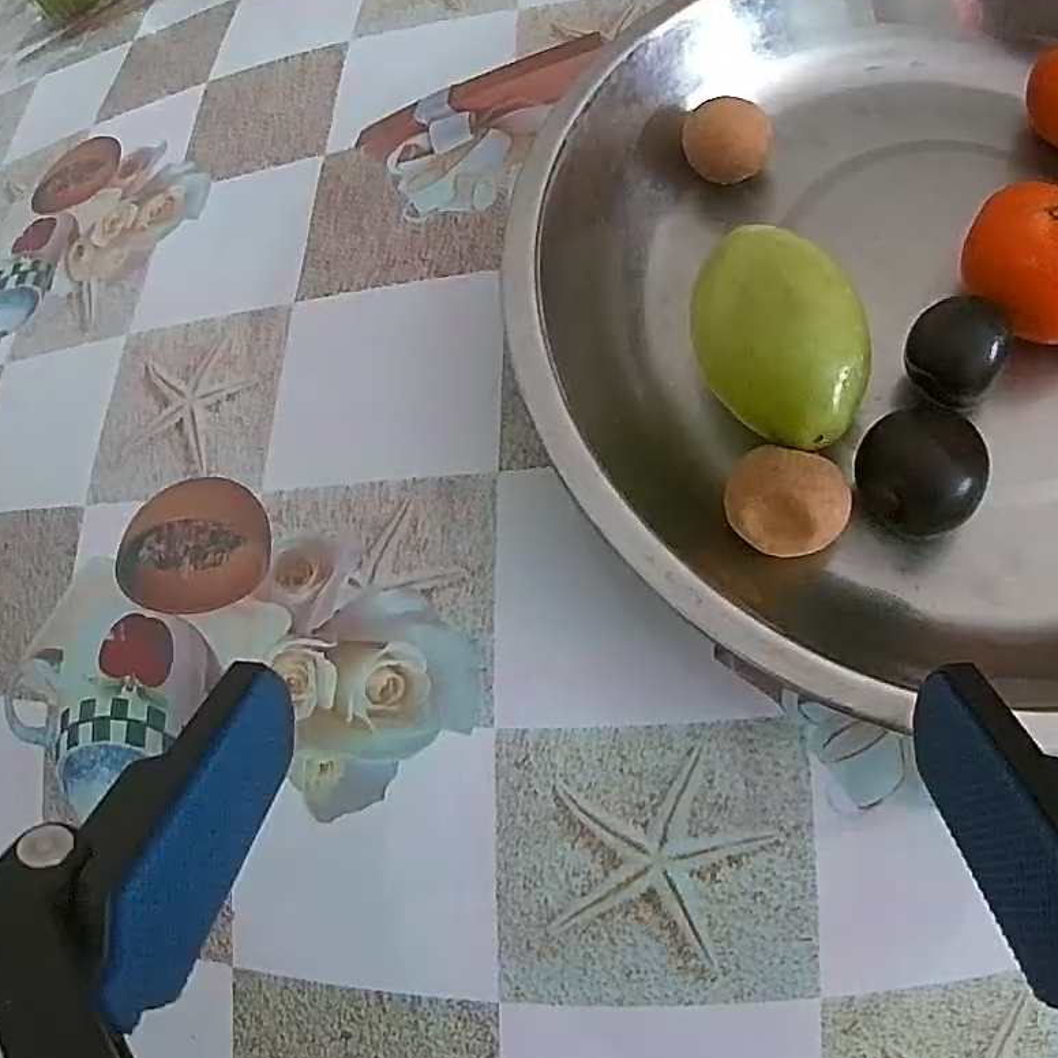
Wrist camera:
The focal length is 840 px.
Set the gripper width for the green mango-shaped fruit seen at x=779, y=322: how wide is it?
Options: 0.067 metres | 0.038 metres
0.038 metres
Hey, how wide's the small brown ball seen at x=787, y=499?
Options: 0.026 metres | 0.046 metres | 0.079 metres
0.026 metres
